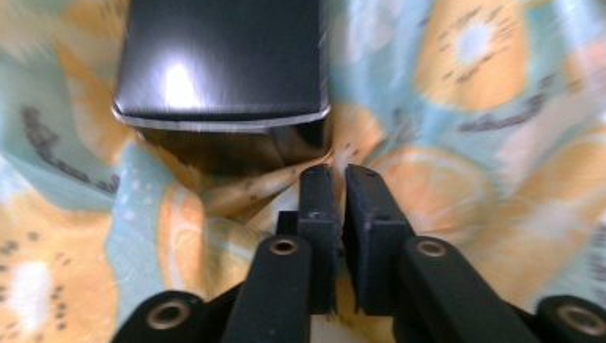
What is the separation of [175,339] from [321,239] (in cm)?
3.5

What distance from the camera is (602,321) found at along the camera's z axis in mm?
53

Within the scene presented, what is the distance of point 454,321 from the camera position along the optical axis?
0.051 metres

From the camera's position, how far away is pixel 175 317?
0.185ft

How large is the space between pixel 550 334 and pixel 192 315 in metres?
0.057

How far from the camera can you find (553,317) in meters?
0.055

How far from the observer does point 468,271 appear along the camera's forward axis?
0.062m

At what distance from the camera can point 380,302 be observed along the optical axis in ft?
0.255

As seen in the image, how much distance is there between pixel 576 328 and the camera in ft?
0.172

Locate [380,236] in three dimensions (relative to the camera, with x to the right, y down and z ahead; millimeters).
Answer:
(17, 14, 74)

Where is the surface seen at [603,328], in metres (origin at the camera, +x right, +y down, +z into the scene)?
(0.046, 0.024, 0.052)

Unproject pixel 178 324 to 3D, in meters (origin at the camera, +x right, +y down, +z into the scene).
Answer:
(-0.019, 0.024, 0.053)

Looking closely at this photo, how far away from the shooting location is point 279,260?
0.218 ft

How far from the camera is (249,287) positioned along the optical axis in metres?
0.059
